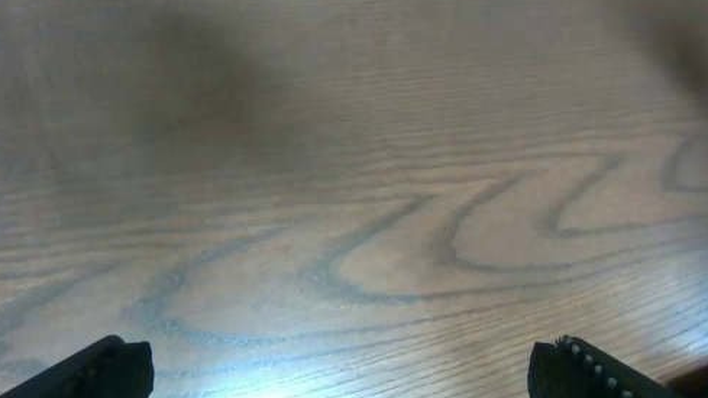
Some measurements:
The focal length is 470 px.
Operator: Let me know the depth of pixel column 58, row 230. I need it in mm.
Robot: 280 mm
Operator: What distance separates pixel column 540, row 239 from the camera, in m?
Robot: 0.377 m
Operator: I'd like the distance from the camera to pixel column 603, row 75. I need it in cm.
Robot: 42.3 cm
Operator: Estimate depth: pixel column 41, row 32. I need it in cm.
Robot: 29.5 cm
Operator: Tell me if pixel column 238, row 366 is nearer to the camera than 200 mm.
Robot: no
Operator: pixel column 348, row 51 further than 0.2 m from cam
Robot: yes
